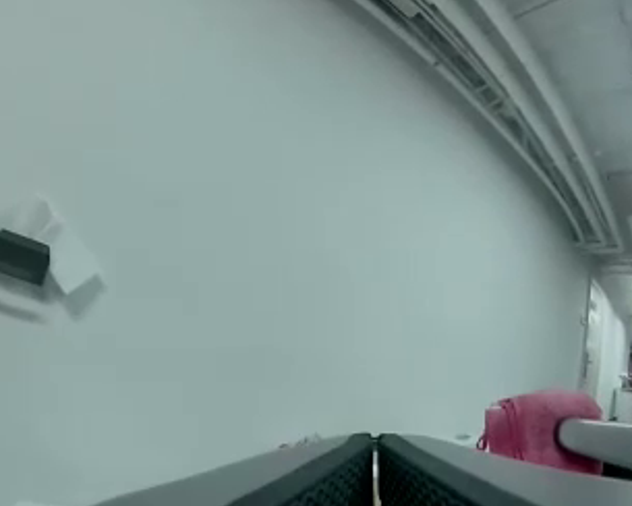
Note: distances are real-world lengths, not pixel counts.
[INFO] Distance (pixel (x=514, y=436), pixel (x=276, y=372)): 81.7cm.
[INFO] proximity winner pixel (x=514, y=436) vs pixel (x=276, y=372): Pixel (x=514, y=436).
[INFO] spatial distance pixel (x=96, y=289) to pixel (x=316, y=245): 64.4cm.
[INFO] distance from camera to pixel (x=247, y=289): 91.5cm.
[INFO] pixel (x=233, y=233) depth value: 91.0cm.
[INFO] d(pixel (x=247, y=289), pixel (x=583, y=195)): 259.8cm.
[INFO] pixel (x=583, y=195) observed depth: 193.8cm.
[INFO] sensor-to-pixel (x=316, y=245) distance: 104.7cm.
